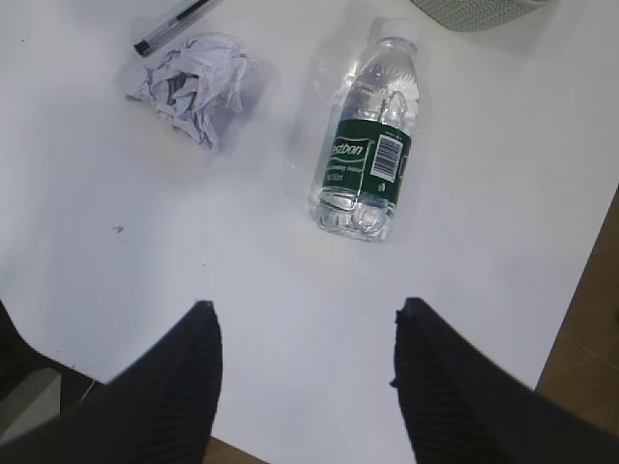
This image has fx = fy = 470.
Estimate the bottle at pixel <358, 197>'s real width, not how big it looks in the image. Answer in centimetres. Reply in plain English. A gripper closing on the bottle at pixel <358, 197> needs an opening of about 5.5 centimetres.
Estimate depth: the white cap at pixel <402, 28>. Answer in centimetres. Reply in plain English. Relative to the camera, the white cap at pixel <402, 28> sits at a depth of 37.7 centimetres.
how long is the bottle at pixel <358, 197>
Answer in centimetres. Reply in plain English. The longest measurement of the bottle at pixel <358, 197> is around 17.9 centimetres.
